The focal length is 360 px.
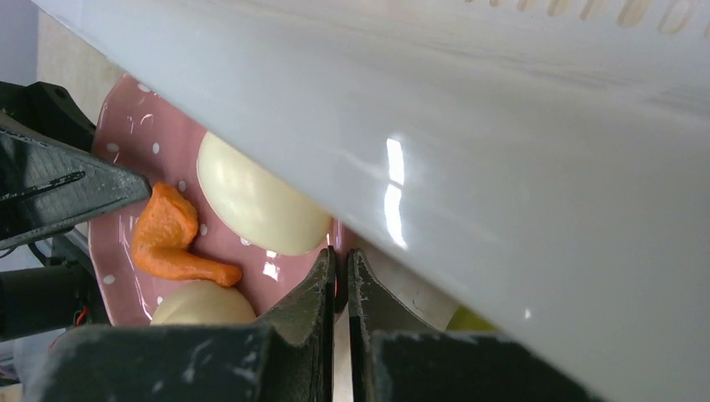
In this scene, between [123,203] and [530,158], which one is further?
[123,203]

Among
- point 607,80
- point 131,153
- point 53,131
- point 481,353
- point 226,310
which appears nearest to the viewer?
point 481,353

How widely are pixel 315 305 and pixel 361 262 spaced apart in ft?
0.119

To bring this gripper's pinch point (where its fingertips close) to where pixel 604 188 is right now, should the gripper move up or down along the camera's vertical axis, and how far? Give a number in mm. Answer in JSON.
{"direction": "up", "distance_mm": 25}

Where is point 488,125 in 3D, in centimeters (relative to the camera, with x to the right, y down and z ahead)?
(4.5, -2.6, 12.2)

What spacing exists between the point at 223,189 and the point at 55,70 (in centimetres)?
47.0

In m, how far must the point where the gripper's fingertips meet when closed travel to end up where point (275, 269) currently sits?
0.046

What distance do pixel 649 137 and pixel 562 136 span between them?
0.021 meters

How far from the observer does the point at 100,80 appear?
13.61 inches

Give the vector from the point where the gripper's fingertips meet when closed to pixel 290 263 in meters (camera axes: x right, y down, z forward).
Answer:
(-0.026, 0.008, 0.022)

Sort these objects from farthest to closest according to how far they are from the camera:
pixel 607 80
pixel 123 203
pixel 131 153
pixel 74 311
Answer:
pixel 74 311, pixel 131 153, pixel 123 203, pixel 607 80

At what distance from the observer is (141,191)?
0.193 meters

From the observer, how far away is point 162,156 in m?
0.207

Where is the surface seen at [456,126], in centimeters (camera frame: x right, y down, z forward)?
(3.5, -2.7, 12.6)

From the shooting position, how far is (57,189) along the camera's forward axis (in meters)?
0.191

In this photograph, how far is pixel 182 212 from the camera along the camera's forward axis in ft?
0.610

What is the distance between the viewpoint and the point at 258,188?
12.6cm

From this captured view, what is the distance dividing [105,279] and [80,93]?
0.904ft

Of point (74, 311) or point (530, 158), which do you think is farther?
point (74, 311)

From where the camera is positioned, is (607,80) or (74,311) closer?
(607,80)

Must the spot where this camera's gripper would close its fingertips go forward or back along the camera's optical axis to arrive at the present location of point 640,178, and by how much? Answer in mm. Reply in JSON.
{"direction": "back", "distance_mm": 50}

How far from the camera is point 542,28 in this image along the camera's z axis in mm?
114

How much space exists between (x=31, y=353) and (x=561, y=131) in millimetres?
712

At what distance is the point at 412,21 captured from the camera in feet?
0.466

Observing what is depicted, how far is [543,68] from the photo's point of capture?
115mm

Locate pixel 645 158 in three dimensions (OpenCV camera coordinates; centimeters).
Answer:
(8.0, -1.2, 9.9)
